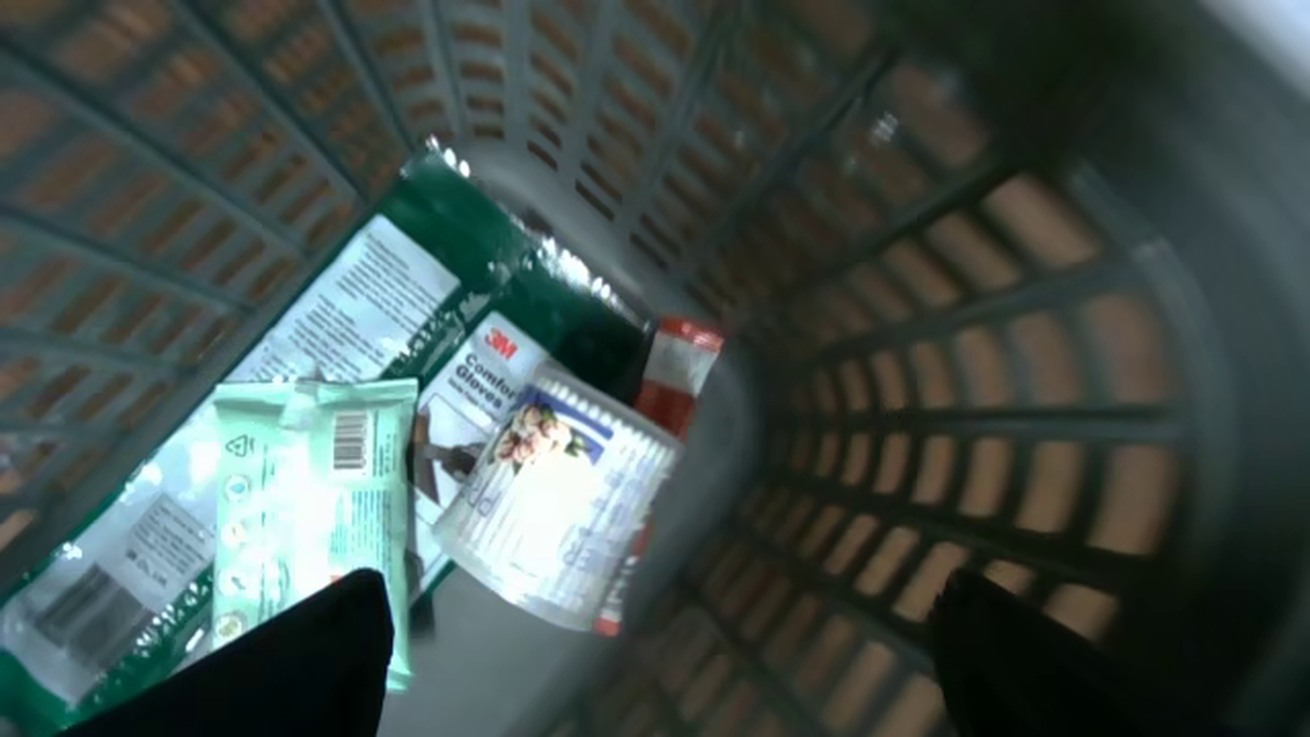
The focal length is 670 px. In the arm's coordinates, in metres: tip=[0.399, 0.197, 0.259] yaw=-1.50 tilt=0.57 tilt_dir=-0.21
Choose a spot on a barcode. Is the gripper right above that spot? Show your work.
Barcode: pixel (93, 623)
Going straight down, the gripper lands at: (581, 495)
Offset right in the picture: about -0.204 m
Offset up in the picture: about -0.062 m
Picture right, in the arm's axes = (cos(yaw), sin(yaw)) = (cos(-1.50), sin(-1.50)) = (0.071, -0.997)
Picture up, in the arm's axes = (-sin(yaw), cos(yaw)) = (0.997, 0.071)
Move = offset right * picture right + offset up * picture up = -0.204 * (0.071, -0.997) + (-0.062) * (0.997, 0.071) = (-0.076, 0.199) m
Target = tip + move = (0.399, 0.197) + (-0.076, 0.199) = (0.323, 0.396) m
Length of the move = sqrt((-0.076)^2 + 0.199^2) = 0.213 m
Lined up (within 0.02 m)? 0.213 >= 0.02, so no
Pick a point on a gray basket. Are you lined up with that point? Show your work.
Gray basket: pixel (971, 207)
Going straight down, the gripper lands at: (581, 495)
Offset right in the picture: about 0.086 m
Offset up in the picture: about 0.079 m
Picture right, in the arm's axes = (cos(yaw), sin(yaw)) = (cos(-1.50), sin(-1.50)) = (0.071, -0.997)
Picture up, in the arm's axes = (-sin(yaw), cos(yaw)) = (0.997, 0.071)
Move = offset right * picture right + offset up * picture up = 0.086 * (0.071, -0.997) + 0.079 * (0.997, 0.071) = (0.085, -0.080) m
Target = tip + move = (0.399, 0.197) + (0.085, -0.080) = (0.484, 0.117) m
Length of the move = sqrt(0.085^2 + (-0.080)^2) = 0.117 m
Lined up (within 0.02 m)? 0.117 >= 0.02, so no
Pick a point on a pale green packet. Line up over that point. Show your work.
Pale green packet: pixel (316, 437)
Going straight down, the gripper lands at: (581, 495)
Offset right in the picture: about -0.113 m
Offset up in the picture: about 0.020 m
Picture right, in the arm's axes = (cos(yaw), sin(yaw)) = (cos(-1.50), sin(-1.50)) = (0.071, -0.997)
Picture up, in the arm's axes = (-sin(yaw), cos(yaw)) = (0.997, 0.071)
Move = offset right * picture right + offset up * picture up = -0.113 * (0.071, -0.997) + 0.020 * (0.997, 0.071) = (0.012, 0.114) m
Target = tip + move = (0.399, 0.197) + (0.012, 0.114) = (0.411, 0.311) m
Length of the move = sqrt(0.012^2 + 0.114^2) = 0.115 m
Lined up already (within 0.02 m)? 0.115 >= 0.02, so no
